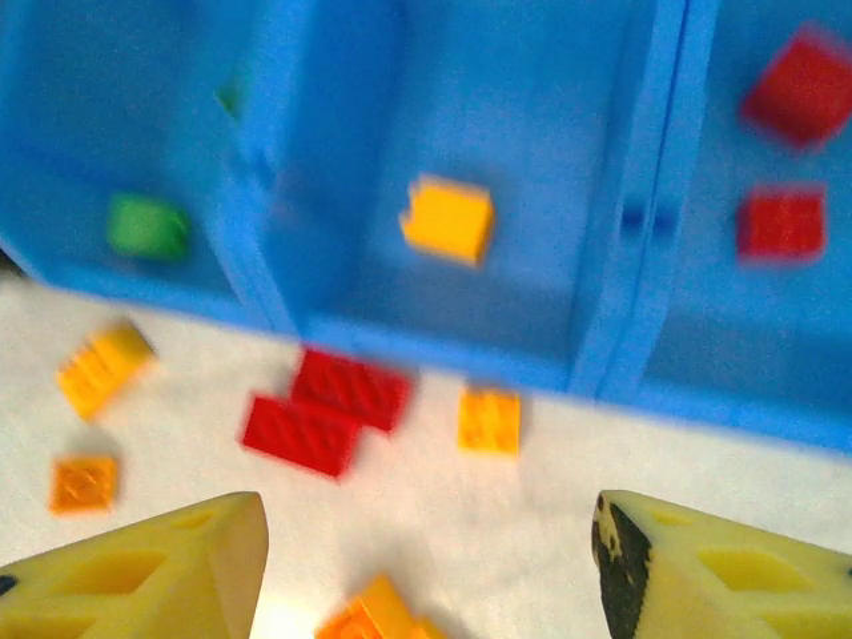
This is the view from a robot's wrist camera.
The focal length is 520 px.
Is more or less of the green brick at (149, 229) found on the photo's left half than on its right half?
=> More
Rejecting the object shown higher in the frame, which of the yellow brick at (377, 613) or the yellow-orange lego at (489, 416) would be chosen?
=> The yellow brick
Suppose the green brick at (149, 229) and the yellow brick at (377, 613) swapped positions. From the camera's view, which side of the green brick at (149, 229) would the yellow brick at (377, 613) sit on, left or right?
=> Left
